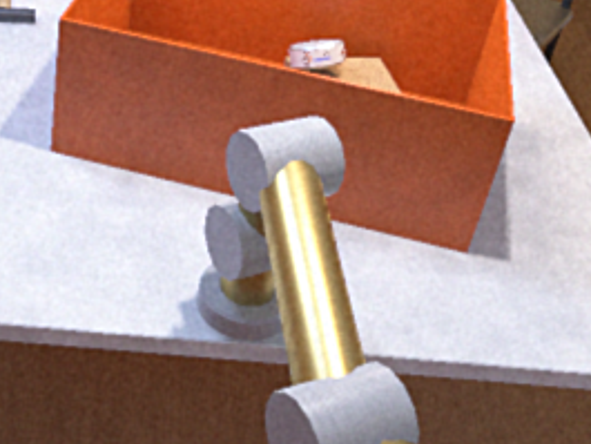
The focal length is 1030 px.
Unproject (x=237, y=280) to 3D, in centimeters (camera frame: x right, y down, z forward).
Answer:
(-6.9, 6.7, 122.0)

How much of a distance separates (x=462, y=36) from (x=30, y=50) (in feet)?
2.330

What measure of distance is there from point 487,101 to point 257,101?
0.374 meters

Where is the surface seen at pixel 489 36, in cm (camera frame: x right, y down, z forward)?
(30.6, -29.4, 165.5)

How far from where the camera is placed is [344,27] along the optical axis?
67.24 inches

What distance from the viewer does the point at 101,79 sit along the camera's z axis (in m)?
1.368

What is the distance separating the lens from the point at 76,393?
2.230 meters

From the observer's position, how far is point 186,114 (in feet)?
4.538

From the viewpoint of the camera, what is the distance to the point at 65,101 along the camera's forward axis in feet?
4.586

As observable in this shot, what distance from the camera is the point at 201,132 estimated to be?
4.585ft

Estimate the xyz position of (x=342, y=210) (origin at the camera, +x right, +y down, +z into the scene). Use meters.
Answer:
(0.063, -0.016, 1.443)

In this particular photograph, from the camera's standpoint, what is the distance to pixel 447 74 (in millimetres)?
1736

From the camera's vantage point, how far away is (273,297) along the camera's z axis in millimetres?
1261

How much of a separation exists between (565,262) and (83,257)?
0.662 m

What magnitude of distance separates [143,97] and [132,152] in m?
0.096

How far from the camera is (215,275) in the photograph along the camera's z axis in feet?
4.169
